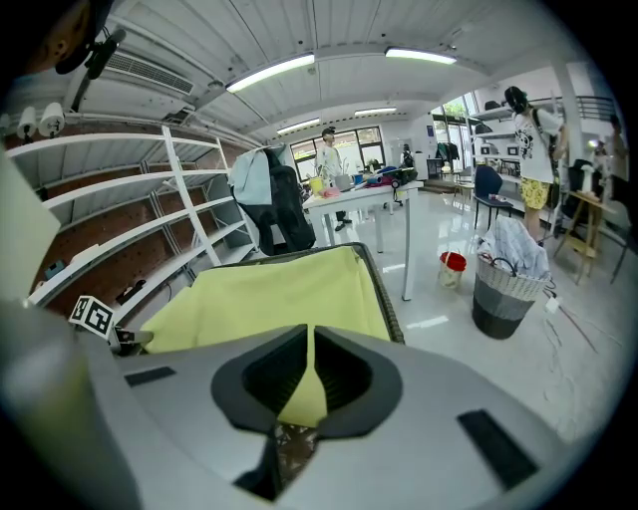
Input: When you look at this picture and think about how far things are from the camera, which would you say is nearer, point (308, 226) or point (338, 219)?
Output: point (308, 226)
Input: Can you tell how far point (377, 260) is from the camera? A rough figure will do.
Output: about 1.4 metres
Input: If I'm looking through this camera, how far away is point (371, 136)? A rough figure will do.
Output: about 4.0 metres
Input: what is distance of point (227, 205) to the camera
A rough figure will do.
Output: about 2.3 metres
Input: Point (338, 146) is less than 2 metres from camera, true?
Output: nope
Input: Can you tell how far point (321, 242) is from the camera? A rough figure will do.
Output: about 0.8 metres
